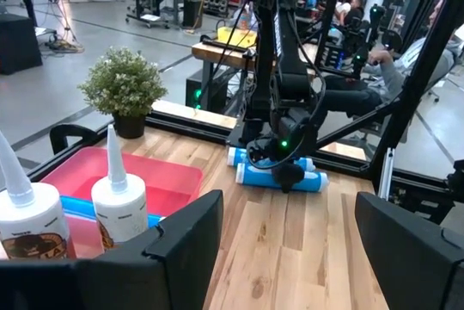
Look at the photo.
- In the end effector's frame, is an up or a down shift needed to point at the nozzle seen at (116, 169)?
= down
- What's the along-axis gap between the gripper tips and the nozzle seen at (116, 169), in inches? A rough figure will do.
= 6
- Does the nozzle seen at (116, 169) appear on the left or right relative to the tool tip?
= left
